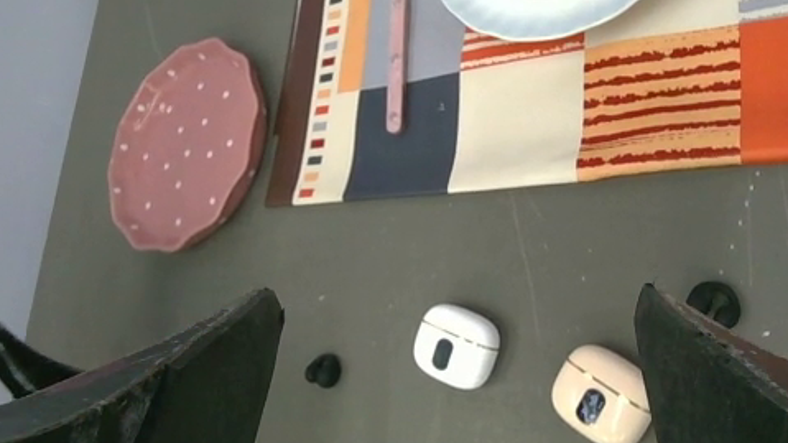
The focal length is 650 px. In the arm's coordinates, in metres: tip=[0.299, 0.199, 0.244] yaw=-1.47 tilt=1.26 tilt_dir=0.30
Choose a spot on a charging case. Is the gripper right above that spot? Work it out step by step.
Charging case: pixel (458, 341)
Where the gripper would land: (683, 378)
Gap right in the image ≈ -0.123 m
Gap up in the image ≈ 0.025 m
Image right, in the arm's axes = (cos(yaw), sin(yaw)) = (cos(-1.47), sin(-1.47)) = (0.101, -0.995)
Image up, in the arm's axes = (-sin(yaw), cos(yaw)) = (0.995, 0.101)
Move = gap right × image right + gap up × image up = -0.123 × (0.101, -0.995) + 0.025 × (0.995, 0.101) = (0.012, 0.125) m
New position = tip + move = (0.299, 0.199) + (0.012, 0.125) = (0.311, 0.324) m
Distance to move = √(0.012² + 0.125²) = 0.126 m
Lined up (within 0.02 m)? 0.126 ≥ 0.02, so no
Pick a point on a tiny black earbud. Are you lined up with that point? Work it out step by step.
Tiny black earbud: pixel (326, 368)
Where the gripper would land: (683, 378)
Gap right in the image ≈ -0.237 m
Gap up in the image ≈ 0.015 m
Image right, in the arm's axes = (cos(yaw), sin(yaw)) = (cos(-1.47), sin(-1.47)) = (0.101, -0.995)
Image up, in the arm's axes = (-sin(yaw), cos(yaw)) = (0.995, 0.101)
Move = gap right × image right + gap up × image up = -0.237 × (0.101, -0.995) + 0.015 × (0.995, 0.101) = (-0.009, 0.237) m
New position = tip + move = (0.299, 0.199) + (-0.009, 0.237) = (0.290, 0.436) m
Distance to move = √((-0.009)² + 0.237²) = 0.237 m
Lined up (within 0.02 m)? 0.237 ≥ 0.02, so no
